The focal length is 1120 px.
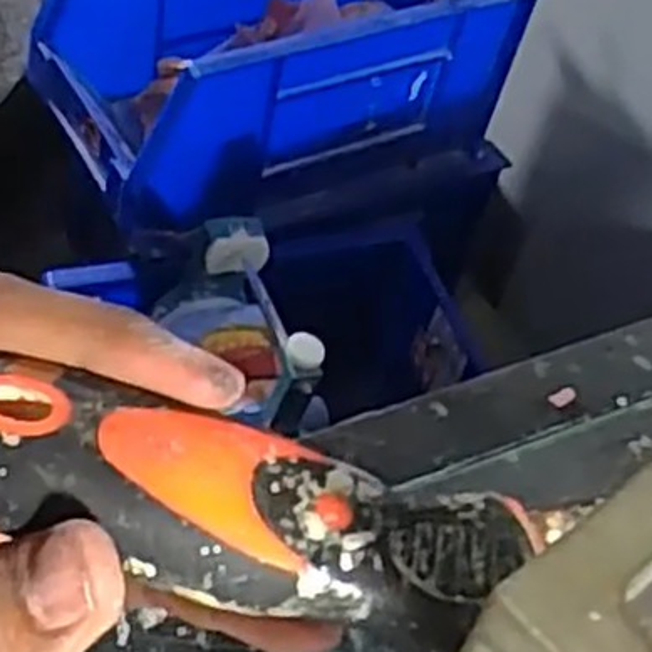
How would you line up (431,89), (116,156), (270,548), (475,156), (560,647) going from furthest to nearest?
(475,156) → (431,89) → (116,156) → (270,548) → (560,647)

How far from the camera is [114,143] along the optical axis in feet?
1.696

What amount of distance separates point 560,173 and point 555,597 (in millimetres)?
516

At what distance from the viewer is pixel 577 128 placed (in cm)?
62.8

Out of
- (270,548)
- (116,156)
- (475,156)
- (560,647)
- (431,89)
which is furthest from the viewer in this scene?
(475,156)

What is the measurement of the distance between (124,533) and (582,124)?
0.493 m

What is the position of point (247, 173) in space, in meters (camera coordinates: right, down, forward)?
(-0.038, -0.074, 0.539)

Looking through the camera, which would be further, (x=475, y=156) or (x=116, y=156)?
(x=475, y=156)

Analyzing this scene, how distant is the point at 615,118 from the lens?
61.9cm

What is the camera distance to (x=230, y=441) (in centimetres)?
20.0

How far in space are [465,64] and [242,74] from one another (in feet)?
0.449

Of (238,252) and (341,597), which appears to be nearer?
(341,597)

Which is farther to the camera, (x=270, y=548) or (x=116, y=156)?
(x=116, y=156)

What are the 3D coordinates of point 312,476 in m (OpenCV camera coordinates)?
(-0.003, 0.026, 0.200)

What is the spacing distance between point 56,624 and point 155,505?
0.024 m

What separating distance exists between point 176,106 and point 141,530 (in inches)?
12.23

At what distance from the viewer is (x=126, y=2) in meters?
0.562

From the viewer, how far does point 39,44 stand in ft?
1.788

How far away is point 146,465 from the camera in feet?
0.629

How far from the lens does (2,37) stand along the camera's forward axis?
0.608 metres

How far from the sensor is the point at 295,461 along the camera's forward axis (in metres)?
0.202

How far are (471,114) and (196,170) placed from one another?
169 mm

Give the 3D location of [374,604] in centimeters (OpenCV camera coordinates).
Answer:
(0.7, 4.5, 19.5)
